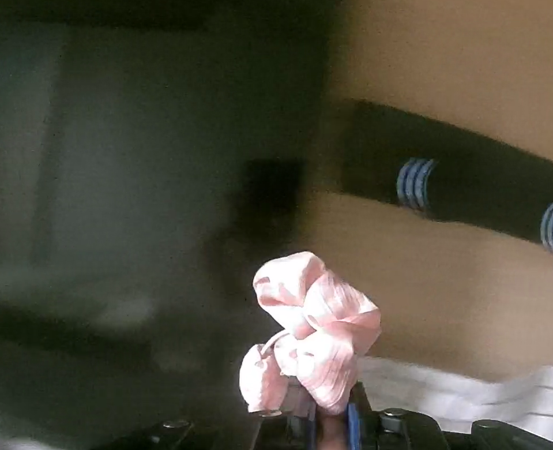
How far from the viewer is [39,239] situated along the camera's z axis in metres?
0.27

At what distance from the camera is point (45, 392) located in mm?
278

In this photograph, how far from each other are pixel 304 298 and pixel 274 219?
0.15 meters

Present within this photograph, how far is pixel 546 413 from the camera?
423 millimetres

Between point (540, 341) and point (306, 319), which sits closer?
point (306, 319)

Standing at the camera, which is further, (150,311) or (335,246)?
(335,246)

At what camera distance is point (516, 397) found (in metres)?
0.40

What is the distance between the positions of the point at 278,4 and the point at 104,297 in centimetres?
25.3

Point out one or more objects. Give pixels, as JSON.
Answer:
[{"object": "pink scrunchie", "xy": [313, 329]}, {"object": "large dark screen", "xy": [66, 167]}]

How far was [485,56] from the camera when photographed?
35.6 cm

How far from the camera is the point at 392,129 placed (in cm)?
36.4

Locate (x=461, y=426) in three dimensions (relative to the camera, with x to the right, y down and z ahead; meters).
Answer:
(0.202, 0.219, 0.404)

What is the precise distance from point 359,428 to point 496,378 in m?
0.42

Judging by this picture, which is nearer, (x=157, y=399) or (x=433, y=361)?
(x=157, y=399)

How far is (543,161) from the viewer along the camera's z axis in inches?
14.19

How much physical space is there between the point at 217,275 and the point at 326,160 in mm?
164

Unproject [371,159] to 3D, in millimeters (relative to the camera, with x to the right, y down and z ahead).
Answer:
(82, -59, 371)

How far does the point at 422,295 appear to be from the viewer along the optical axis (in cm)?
41.0
